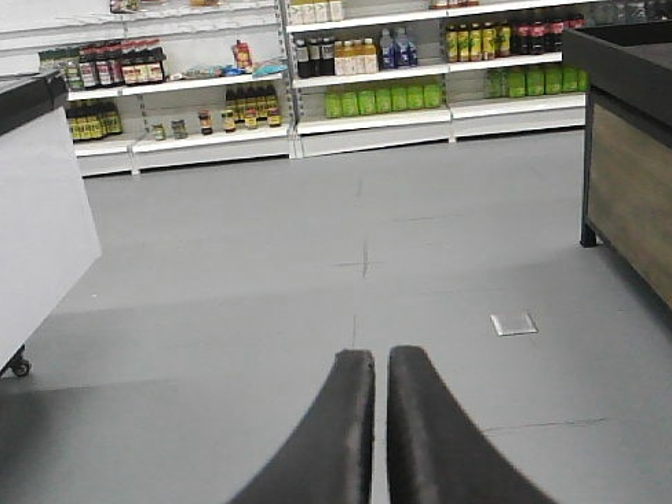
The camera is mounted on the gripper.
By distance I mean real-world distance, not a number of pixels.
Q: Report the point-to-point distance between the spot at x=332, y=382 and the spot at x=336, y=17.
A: approx 391 cm
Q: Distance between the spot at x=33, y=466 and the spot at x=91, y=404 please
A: Estimated: 24 cm.
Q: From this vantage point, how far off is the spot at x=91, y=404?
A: 189 cm or so.
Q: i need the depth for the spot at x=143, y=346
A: Looks like 215 cm.
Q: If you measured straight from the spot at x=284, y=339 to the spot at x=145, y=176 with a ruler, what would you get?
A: Estimated: 226 cm.
